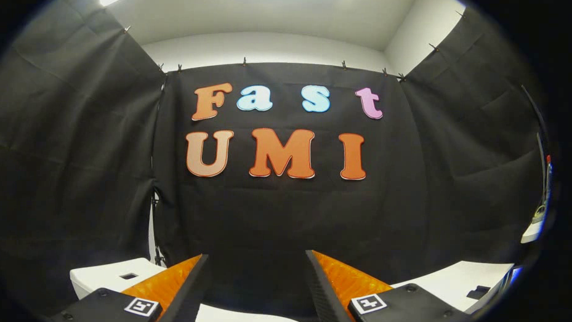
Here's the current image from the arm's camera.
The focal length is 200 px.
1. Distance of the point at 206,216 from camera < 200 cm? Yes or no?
Yes.
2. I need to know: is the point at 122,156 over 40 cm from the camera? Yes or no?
Yes.
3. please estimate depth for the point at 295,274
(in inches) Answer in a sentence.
The point at 295,274 is at a depth of 40.6 in.
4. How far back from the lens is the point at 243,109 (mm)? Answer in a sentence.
From where the picture was taken, the point at 243,109 is about 1316 mm away.
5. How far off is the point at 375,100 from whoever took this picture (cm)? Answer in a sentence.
In this image, the depth of the point at 375,100 is roughly 134.9 cm.
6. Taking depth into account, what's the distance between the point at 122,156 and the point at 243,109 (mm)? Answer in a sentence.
The 3D distance between the point at 122,156 and the point at 243,109 comes to 876 mm.
